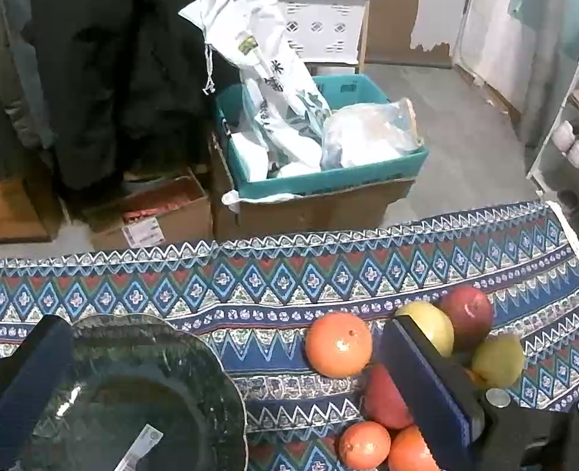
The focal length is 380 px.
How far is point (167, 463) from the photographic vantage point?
29.1 centimetres

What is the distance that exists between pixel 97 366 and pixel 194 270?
0.157 meters

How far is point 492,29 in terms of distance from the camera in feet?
4.772

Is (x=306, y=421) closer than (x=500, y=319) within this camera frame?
Yes

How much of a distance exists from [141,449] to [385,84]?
164.0 centimetres

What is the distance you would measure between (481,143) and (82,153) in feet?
4.631

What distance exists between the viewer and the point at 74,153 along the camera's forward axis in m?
0.507

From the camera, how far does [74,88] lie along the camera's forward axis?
0.436 metres

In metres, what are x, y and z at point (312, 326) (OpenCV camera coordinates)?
(0.025, 0.090, 0.366)

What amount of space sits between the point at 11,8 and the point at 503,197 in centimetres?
141.7

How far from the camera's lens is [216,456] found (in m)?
0.277

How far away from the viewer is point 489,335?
42.8 cm

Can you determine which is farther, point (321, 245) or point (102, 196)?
point (102, 196)

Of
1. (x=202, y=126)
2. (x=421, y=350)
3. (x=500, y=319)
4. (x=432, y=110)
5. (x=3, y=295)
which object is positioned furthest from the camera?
(x=432, y=110)

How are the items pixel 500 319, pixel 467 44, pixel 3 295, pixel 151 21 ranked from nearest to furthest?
pixel 3 295 → pixel 500 319 → pixel 151 21 → pixel 467 44

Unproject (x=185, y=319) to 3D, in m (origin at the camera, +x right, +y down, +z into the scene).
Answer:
(-0.110, 0.092, 0.388)

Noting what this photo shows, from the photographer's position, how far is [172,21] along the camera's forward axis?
1.594ft

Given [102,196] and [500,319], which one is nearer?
[500,319]

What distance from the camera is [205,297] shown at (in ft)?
1.295

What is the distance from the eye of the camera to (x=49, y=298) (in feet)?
1.221

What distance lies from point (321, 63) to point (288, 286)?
1.865 feet

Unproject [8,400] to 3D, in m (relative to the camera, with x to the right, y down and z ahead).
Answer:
(-0.061, 0.040, 0.061)

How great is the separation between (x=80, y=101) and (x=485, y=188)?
1227 mm
